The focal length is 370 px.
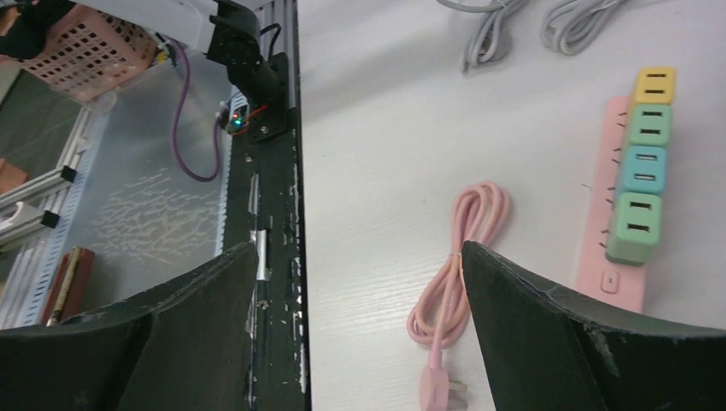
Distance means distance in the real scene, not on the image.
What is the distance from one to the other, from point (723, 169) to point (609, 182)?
0.320 ft

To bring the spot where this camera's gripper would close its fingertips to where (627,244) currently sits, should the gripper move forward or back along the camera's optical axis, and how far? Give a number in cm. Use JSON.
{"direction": "forward", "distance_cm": 10.8}

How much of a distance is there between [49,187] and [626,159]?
3.070 feet

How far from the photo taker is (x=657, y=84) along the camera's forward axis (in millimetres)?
301

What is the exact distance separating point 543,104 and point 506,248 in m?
0.18

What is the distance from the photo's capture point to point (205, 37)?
47.4 cm

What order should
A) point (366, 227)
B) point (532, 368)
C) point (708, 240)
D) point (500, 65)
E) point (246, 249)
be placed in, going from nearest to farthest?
point (532, 368), point (246, 249), point (708, 240), point (366, 227), point (500, 65)

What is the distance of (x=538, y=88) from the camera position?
429mm

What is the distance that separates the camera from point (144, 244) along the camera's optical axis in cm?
55.7

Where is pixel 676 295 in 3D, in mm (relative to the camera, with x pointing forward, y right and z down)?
(288, 248, 70)

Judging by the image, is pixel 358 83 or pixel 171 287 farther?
pixel 358 83

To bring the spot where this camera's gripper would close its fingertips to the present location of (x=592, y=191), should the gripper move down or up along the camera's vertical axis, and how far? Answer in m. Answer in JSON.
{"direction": "up", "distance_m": 0.030}

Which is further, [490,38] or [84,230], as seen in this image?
[84,230]

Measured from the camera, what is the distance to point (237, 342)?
0.416 ft

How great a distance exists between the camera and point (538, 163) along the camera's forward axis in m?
0.38

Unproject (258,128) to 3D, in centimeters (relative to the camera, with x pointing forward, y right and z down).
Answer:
(57.7, -15.9, -12.3)

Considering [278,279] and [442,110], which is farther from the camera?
[442,110]

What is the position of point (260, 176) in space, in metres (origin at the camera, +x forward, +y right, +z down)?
(0.531, -0.144, -0.043)

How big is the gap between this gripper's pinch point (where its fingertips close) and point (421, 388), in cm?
21.5

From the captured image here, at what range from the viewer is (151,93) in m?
0.79

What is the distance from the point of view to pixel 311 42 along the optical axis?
0.66m

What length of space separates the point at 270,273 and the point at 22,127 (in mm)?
4023

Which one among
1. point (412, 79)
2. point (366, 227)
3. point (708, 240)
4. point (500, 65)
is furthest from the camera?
point (412, 79)

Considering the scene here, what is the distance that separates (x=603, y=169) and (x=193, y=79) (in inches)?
28.89

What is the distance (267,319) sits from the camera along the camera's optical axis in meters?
0.42

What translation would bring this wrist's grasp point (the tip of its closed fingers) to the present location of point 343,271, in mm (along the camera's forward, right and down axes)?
(261, -18, 55)

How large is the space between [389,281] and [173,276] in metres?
0.31
